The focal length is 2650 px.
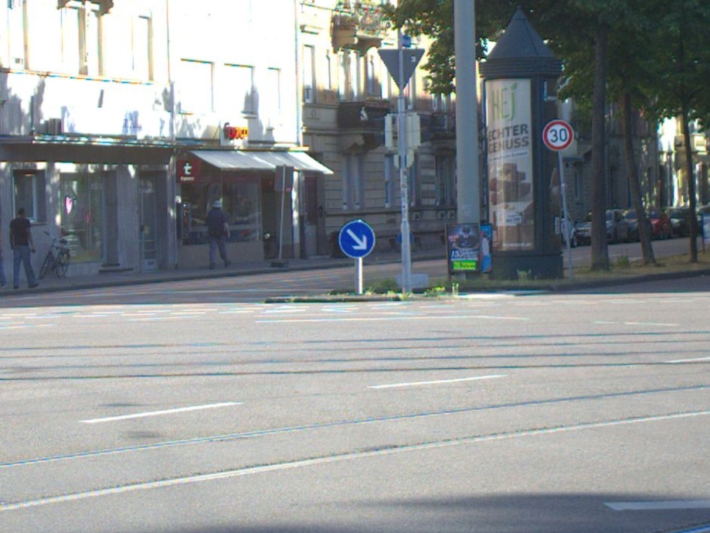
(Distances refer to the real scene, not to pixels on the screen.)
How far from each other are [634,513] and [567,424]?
15.2 feet

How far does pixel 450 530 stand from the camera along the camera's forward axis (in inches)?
450

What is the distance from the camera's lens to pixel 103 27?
230ft

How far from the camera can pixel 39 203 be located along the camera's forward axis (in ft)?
216

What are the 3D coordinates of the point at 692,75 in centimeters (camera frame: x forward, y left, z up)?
(6590, -833, 469)

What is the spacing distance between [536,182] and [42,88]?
1759cm

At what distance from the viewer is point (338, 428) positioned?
16.6m

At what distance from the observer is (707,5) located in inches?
2220

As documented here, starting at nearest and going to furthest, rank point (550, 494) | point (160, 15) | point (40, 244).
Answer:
point (550, 494) < point (40, 244) < point (160, 15)

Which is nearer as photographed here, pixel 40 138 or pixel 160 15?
pixel 40 138

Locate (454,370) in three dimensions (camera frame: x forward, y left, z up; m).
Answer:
(21.53, -0.81, -0.83)

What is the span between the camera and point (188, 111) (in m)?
72.5

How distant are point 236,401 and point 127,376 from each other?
369 cm

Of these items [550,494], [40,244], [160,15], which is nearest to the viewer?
[550,494]

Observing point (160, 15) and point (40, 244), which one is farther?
point (160, 15)

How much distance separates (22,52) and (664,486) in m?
53.8

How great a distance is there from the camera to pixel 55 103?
218 ft

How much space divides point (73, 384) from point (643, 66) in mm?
44293

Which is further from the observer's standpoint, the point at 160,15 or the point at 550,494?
the point at 160,15

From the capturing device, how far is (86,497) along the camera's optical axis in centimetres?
1311

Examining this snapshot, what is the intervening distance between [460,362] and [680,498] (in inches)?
403

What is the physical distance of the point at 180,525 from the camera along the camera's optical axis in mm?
11748

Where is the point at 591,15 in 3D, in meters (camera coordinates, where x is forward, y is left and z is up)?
(59.05, -5.24, 5.51)
